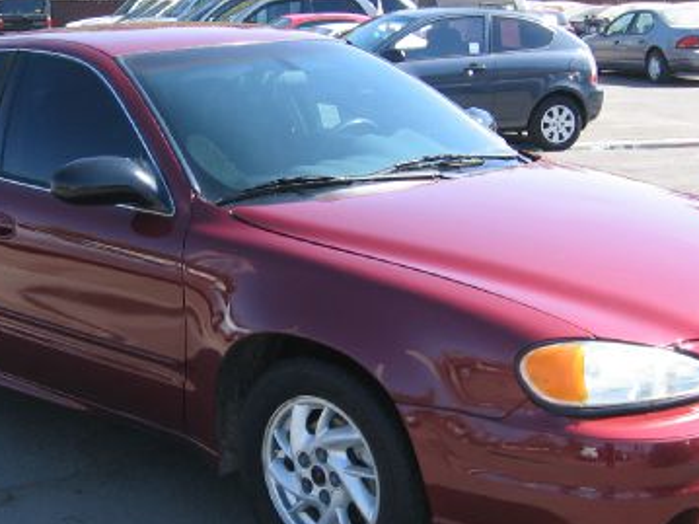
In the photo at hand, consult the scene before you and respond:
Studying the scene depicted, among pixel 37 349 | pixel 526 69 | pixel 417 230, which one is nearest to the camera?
pixel 417 230

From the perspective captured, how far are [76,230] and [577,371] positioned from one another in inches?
75.8

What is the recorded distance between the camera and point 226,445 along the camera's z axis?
4127mm

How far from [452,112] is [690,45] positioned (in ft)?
66.9

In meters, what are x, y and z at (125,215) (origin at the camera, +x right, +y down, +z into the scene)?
(-0.75, -0.16, 4.31)

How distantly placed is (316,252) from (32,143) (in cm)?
155

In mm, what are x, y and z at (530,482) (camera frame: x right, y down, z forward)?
(466, 566, 3314)

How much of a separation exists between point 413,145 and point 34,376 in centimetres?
165

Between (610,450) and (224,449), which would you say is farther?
(224,449)

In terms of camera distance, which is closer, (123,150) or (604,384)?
(604,384)

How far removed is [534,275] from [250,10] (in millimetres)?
16223

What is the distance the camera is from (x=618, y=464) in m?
3.23

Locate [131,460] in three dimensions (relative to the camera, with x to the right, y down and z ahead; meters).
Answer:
(-0.84, 0.77, 4.94)

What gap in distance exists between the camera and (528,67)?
1405 centimetres

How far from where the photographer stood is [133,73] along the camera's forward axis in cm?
457

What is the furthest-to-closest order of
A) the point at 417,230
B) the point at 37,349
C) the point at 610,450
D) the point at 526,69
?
the point at 526,69, the point at 37,349, the point at 417,230, the point at 610,450

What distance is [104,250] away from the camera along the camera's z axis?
4331 mm

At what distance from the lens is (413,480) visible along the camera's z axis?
3.55 m

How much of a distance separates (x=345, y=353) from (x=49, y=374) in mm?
1536

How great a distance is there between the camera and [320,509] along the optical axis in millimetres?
3854

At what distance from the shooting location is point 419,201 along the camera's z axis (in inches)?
165

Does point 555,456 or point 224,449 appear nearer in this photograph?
point 555,456

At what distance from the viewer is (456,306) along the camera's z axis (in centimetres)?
347
